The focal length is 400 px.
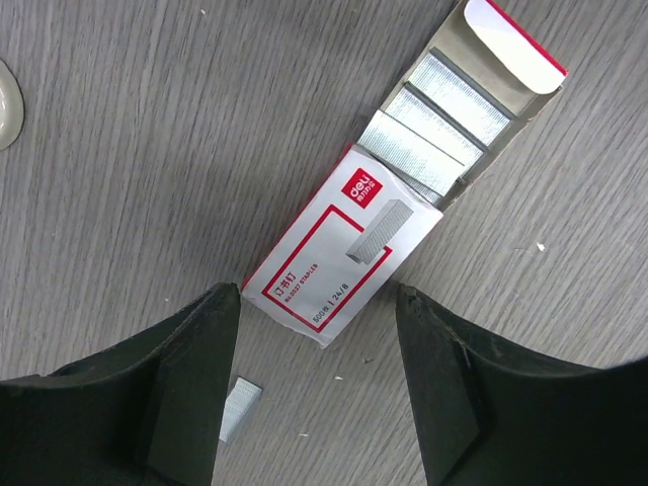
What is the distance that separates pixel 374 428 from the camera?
174 mm

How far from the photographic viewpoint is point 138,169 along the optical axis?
0.478 feet

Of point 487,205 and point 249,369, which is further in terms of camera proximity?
point 249,369

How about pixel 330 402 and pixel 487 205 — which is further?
pixel 330 402

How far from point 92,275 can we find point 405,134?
13.4cm

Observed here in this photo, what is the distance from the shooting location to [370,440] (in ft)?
0.579

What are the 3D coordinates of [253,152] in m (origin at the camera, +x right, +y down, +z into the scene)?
(-0.025, -0.033, 0.141)

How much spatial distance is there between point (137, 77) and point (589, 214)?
0.166m

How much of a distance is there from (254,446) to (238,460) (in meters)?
0.012

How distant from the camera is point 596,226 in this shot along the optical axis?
141 millimetres

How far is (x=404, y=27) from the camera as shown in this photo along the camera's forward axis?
0.126 m

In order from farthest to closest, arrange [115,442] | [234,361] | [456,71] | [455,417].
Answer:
[234,361] > [456,71] > [455,417] > [115,442]

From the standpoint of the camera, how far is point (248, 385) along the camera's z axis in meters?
0.170

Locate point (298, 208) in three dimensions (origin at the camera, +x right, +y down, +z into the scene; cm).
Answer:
(-1.0, -1.4, 14.6)

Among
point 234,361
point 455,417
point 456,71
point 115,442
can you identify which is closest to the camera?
point 115,442

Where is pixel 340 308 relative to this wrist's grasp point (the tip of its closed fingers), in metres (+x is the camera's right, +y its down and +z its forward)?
(0.009, 0.005, -0.004)

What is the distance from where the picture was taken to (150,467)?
74mm

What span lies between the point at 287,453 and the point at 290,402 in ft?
0.094

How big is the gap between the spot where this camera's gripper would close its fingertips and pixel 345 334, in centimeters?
2.4

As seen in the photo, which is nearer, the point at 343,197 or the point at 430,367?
the point at 430,367

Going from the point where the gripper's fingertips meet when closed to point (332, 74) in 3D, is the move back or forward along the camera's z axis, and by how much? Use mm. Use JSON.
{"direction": "back", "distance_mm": 18}

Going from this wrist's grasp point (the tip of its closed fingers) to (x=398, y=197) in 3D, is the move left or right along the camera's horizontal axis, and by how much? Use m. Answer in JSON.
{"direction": "right", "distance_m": 0.028}

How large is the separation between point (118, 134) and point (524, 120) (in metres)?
0.141

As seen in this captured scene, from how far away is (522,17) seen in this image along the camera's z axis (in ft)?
0.404

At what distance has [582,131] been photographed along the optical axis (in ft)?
0.433

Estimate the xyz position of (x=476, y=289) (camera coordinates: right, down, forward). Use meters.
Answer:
(0.058, 0.017, 0.151)

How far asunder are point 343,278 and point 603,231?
0.313 ft
